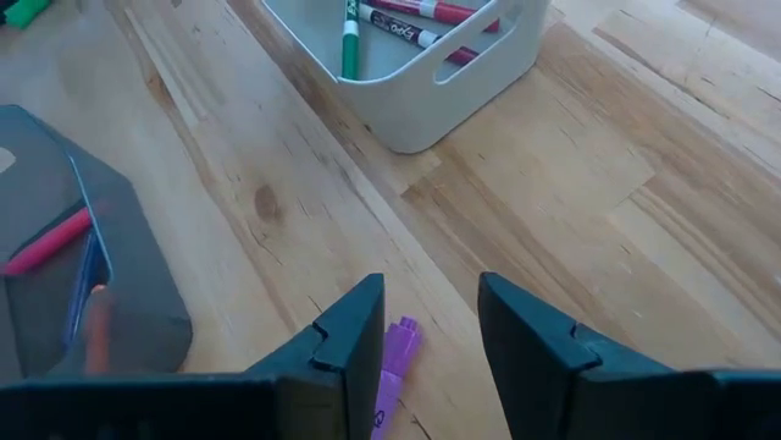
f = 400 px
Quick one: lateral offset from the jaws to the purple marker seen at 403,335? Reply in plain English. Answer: Taken left-right from the claw, the purple marker seen at 403,335 is located 0.8 cm left.
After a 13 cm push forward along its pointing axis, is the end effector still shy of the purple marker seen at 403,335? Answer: No
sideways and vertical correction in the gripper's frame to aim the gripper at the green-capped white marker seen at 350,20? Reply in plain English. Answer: The in-plane displacement from the gripper axis to the green-capped white marker seen at 350,20 amounts to 4.6 cm left and 9.2 cm up.
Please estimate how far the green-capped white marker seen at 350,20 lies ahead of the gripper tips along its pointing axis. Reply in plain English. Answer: Moving straight along its axis, the tool tip reaches the level of the green-capped white marker seen at 350,20 after 23.1 cm.
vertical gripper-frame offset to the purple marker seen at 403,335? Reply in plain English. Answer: In the tool frame, the purple marker seen at 403,335's up/down displacement from the approach line is 7.3 cm down.
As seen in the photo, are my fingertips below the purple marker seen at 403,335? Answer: No.
